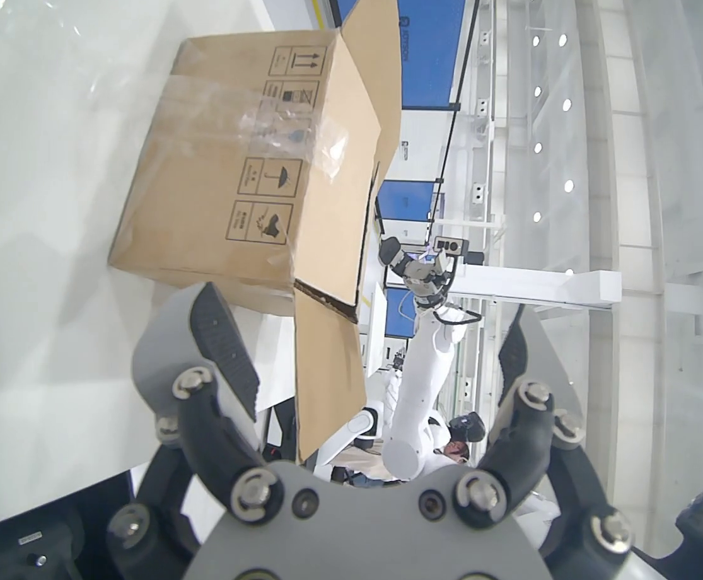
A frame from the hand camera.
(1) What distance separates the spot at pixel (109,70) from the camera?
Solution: 23 centimetres
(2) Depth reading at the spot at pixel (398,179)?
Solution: 434 centimetres
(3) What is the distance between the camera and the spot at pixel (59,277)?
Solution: 22 centimetres
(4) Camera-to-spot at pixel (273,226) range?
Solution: 23 centimetres
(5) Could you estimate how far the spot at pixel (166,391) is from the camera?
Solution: 8 centimetres
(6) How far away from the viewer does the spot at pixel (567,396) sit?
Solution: 8 centimetres
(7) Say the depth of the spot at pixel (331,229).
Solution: 28 centimetres
